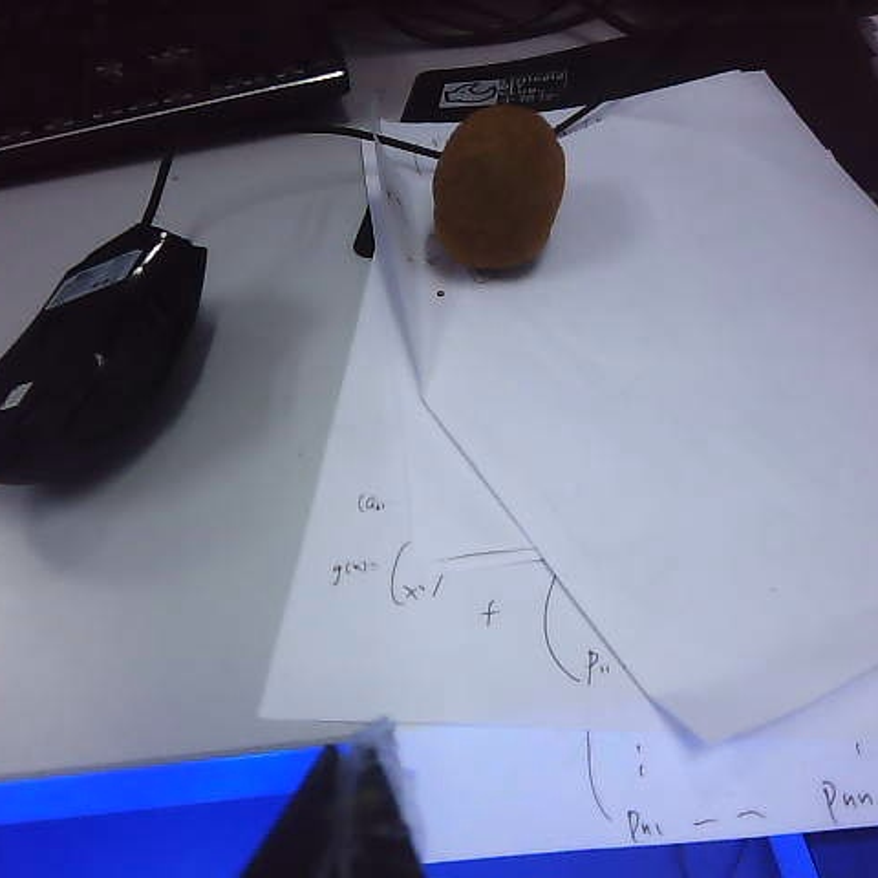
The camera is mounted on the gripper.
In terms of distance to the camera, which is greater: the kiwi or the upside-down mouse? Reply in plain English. The kiwi sits farther back.
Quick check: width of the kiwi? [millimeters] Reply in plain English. About 50mm.
